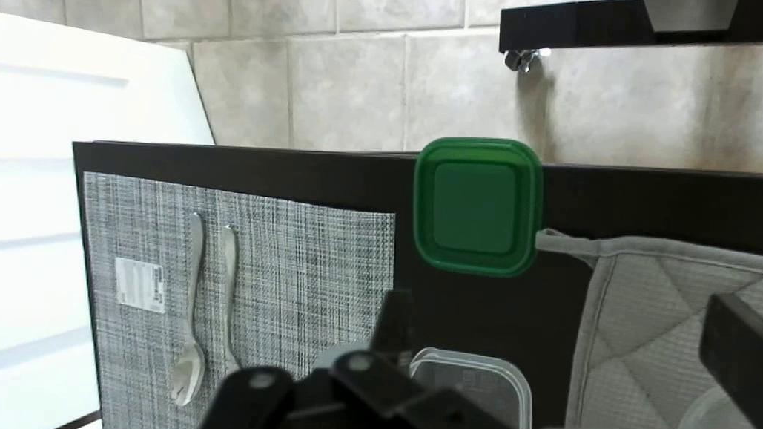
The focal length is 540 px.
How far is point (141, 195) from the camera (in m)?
0.482
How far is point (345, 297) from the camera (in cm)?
41.2
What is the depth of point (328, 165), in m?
0.400
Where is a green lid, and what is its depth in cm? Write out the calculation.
Pixel: (478, 174)
Endpoints: (475, 273), (479, 138)
Size in pixels = √((479 − 475)² + (273 − 138)²) = 135 px
Actual size ≈ 8.9 cm
Depth = focal length × actual size ÷ size in pixels = 540 × 8.9 ÷ 135 = 35.6 cm
